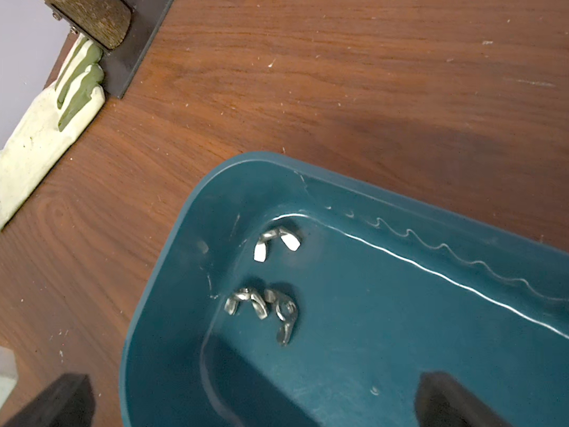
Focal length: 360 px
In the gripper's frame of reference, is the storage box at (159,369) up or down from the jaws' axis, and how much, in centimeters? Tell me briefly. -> It's 10.4 cm down in the gripper's frame.
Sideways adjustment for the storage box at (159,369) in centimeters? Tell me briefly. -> For the storage box at (159,369): 5.0 cm to the left.
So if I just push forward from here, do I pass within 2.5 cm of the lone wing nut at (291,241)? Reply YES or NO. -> NO
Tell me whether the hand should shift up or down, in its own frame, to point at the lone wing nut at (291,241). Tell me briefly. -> Move the gripper down.
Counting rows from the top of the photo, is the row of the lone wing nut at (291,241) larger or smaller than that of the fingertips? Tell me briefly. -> The row number is smaller for the lone wing nut at (291,241).
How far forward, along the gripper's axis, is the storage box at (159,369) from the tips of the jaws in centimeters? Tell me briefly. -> 9.0 cm in the pointing direction.
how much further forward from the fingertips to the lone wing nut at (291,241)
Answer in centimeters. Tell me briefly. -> 13.5 cm in the pointing direction.
